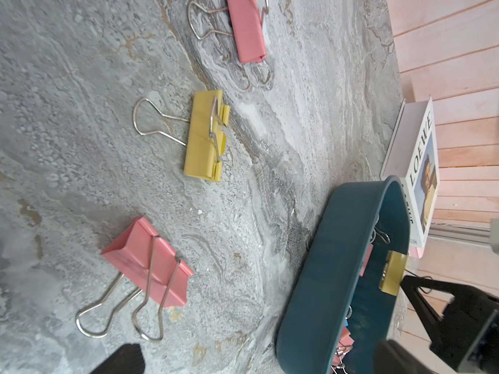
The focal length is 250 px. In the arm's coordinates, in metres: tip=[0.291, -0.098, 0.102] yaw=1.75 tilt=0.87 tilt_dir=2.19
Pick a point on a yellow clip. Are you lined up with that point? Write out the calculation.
Yellow clip: pixel (204, 145)
Going straight down, the gripper lands at: (172, 294)
Error right in the image ≈ 0.027 m
Error up in the image ≈ 0.080 m
Image right, in the arm's axes = (cos(yaw), sin(yaw)) = (cos(1.75), sin(1.75)) = (-0.178, 0.984)
Image up, in the arm's axes = (-sin(yaw), cos(yaw)) = (-0.984, -0.178)
Move = error right * image right + error up * image up = 0.027 * (-0.178, 0.984) + 0.080 * (-0.984, -0.178) = (-0.084, 0.012) m
Goal = tip + move = (0.291, -0.098) + (-0.084, 0.012) = (0.207, -0.086) m
Length of the move = sqrt((-0.084)^2 + 0.012^2) = 0.085 m
Lined up (within 0.02 m)? 0.085 >= 0.02, so no
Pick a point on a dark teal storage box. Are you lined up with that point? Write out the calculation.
Dark teal storage box: pixel (363, 206)
Going straight down, the gripper lands at: (172, 294)
Error right in the image ≈ 0.189 m
Error up in the image ≈ 0.033 m
Image right, in the arm's axes = (cos(yaw), sin(yaw)) = (cos(1.75), sin(1.75)) = (-0.178, 0.984)
Image up, in the arm's axes = (-sin(yaw), cos(yaw)) = (-0.984, -0.178)
Move = error right * image right + error up * image up = 0.189 * (-0.178, 0.984) + 0.033 * (-0.984, -0.178) = (-0.066, 0.180) m
Goal = tip + move = (0.291, -0.098) + (-0.066, 0.180) = (0.225, 0.082) m
Length of the move = sqrt((-0.066)^2 + 0.180^2) = 0.192 m
Lined up (within 0.02 m)? 0.192 >= 0.02, so no
